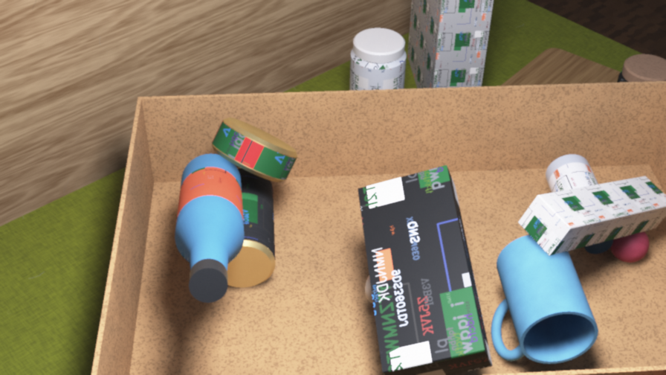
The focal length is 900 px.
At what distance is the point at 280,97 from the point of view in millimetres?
981

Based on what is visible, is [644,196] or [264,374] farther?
[644,196]

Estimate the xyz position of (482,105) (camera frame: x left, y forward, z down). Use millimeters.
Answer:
(-168, 1008, -92)

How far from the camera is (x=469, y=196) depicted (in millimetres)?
1032

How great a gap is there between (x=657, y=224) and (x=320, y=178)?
0.376 metres

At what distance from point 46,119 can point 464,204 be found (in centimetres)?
50.4

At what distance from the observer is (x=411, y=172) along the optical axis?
1.063 metres

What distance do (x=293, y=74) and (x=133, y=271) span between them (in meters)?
0.540

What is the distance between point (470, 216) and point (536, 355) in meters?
0.228

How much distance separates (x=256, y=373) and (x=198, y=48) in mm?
508

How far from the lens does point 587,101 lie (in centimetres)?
101.5

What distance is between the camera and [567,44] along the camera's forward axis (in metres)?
1.307

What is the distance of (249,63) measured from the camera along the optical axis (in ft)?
4.127

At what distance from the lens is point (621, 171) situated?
1.071 meters

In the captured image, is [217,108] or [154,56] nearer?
[217,108]

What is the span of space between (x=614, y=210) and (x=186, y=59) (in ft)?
1.940

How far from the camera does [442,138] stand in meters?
1.033

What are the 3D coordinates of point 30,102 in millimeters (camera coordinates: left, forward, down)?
(352, 1044, -99)

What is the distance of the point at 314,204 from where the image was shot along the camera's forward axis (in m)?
1.017

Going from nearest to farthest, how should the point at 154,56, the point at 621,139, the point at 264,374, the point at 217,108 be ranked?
the point at 264,374
the point at 217,108
the point at 621,139
the point at 154,56

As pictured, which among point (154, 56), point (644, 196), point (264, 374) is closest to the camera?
point (264, 374)

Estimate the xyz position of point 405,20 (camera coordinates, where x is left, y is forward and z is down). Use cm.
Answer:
(-11.8, 145.3, -27.1)
